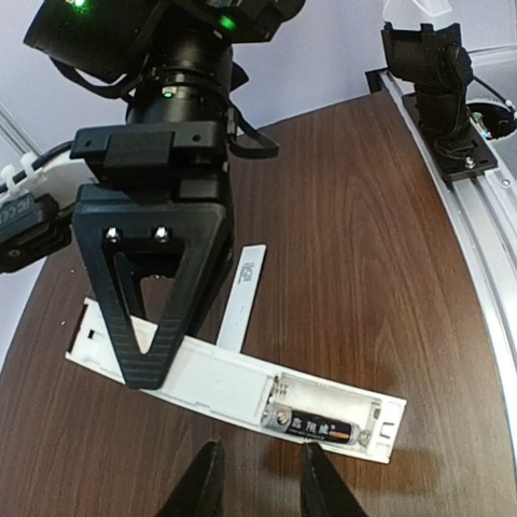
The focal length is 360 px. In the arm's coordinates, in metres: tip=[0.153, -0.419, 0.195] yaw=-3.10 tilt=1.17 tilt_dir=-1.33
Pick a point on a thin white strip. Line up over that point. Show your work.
Thin white strip: pixel (245, 285)
Where the gripper would land: (368, 493)
Offset right in the picture: about -0.100 m
Offset up in the picture: about 0.216 m
Picture right, in the arm's axes = (cos(yaw), sin(yaw)) = (cos(-3.10), sin(-3.10)) = (-0.999, -0.042)
Picture up, in the arm's axes = (-sin(yaw), cos(yaw)) = (0.042, -0.999)
Move = offset right * picture right + offset up * picture up = -0.100 * (-0.999, -0.042) + 0.216 * (0.042, -0.999) = (0.109, -0.212) m
Goal = tip + move = (0.153, -0.419) + (0.109, -0.212) = (0.262, -0.631) m
Length of the move = sqrt(0.109^2 + (-0.212)^2) = 0.238 m
Already lined up (within 0.02 m)? 0.238 >= 0.02, so no
